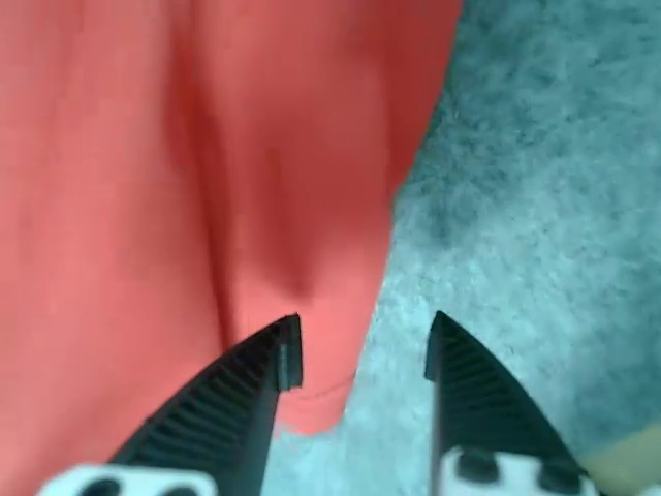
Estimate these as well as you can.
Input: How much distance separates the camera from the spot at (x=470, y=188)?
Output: Around 13.4 centimeters.
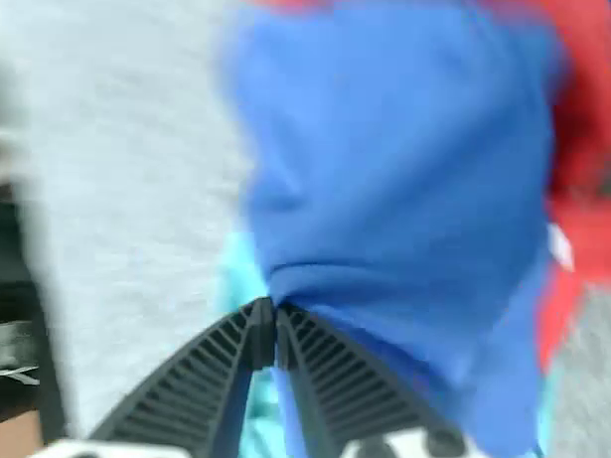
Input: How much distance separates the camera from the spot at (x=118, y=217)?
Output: Around 28.1 centimeters.
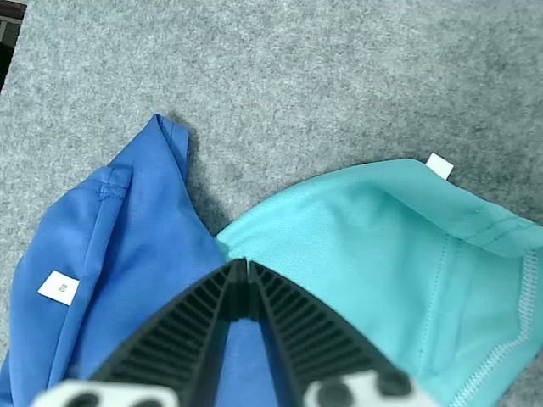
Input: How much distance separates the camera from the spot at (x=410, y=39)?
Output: Around 21.7 centimeters.
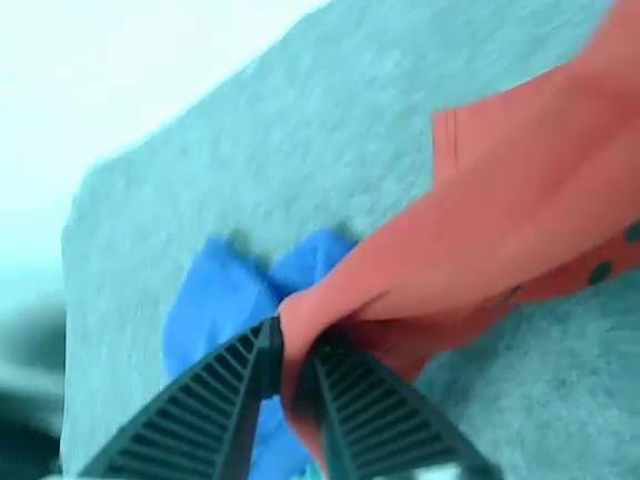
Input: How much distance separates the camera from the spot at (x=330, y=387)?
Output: Around 10.3 centimeters.
